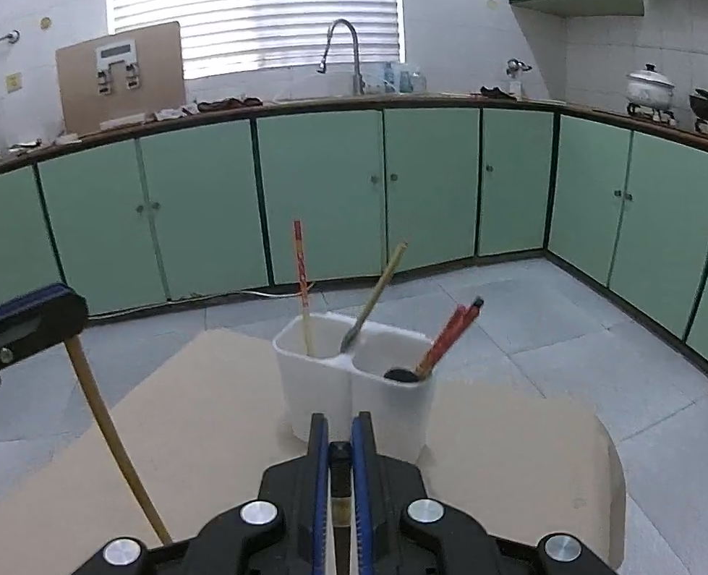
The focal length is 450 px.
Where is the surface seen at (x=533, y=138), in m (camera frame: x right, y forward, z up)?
(0.833, 1.869, 0.698)

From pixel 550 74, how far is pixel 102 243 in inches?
102.21

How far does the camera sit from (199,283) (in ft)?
5.712

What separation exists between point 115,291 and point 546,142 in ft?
6.674

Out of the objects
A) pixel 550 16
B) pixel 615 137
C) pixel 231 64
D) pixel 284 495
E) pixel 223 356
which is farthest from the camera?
pixel 550 16

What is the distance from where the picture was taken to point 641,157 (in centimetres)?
141.4

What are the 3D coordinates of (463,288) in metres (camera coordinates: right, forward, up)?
(0.470, 1.879, -0.004)

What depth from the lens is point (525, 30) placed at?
2.166m

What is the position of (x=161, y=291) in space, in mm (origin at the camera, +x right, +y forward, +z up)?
(-788, 1708, -8)

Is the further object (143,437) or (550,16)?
(550,16)

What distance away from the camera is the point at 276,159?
63.41 inches

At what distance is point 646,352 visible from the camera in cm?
138.8

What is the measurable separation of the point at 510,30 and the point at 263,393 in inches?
98.89

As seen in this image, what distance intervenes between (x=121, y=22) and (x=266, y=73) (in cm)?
78.7

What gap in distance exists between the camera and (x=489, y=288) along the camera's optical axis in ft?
6.186

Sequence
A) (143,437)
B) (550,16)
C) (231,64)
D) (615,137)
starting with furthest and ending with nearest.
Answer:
(550,16)
(231,64)
(615,137)
(143,437)

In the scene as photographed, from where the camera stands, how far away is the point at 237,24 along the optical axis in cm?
181.4

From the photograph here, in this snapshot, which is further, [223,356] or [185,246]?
[185,246]

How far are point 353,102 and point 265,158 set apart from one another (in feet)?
1.287

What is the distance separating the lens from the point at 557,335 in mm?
1526

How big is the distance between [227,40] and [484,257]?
5.346ft

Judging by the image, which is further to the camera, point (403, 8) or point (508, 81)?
point (508, 81)

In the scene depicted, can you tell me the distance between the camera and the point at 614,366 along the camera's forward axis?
4.372 feet
